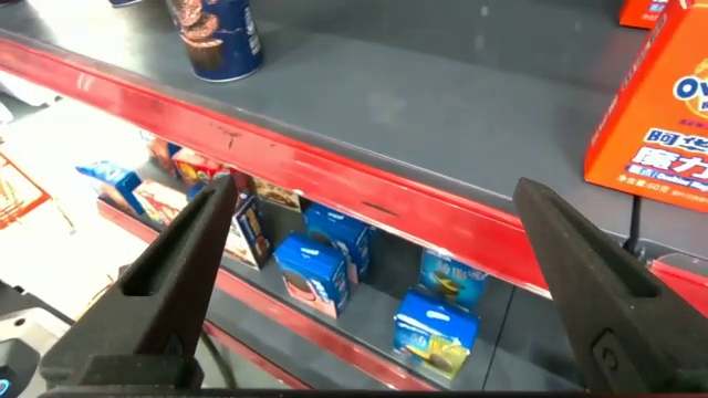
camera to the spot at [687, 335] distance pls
about 6.9 cm
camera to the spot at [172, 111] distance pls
about 31.1 cm
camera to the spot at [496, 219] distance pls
about 21.0 cm
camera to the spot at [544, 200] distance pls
about 10.8 cm
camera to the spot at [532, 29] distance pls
about 34.2 cm
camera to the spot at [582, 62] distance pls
about 30.0 cm
